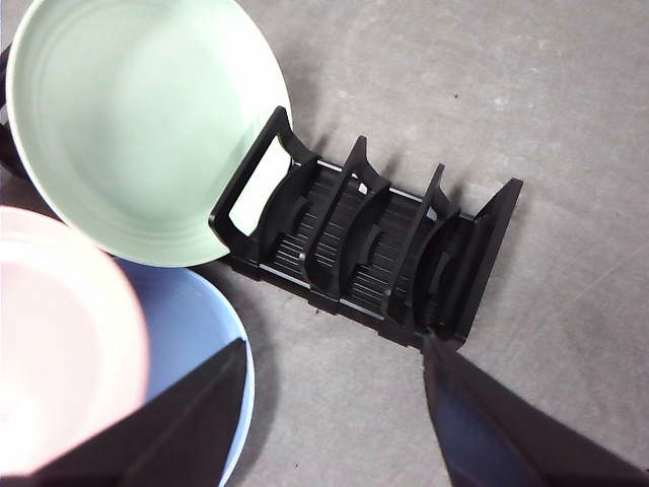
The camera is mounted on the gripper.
(1) Estimate the distance from the camera to pixel (187, 342). Use centimetres. Answer in JSON.
Solution: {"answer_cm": 34.4}
(2) From the camera, how far is pixel (630, 109)? Use centimetres. Answer in JSON.
Solution: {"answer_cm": 41.6}
(3) Out of pixel (623, 222) and pixel (55, 132), which is closer in? Answer in JSON.
Solution: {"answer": "pixel (55, 132)"}
(4) Let me know the depth of pixel (136, 157). Use centimetres. Answer in JSON.
Solution: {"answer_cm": 31.6}
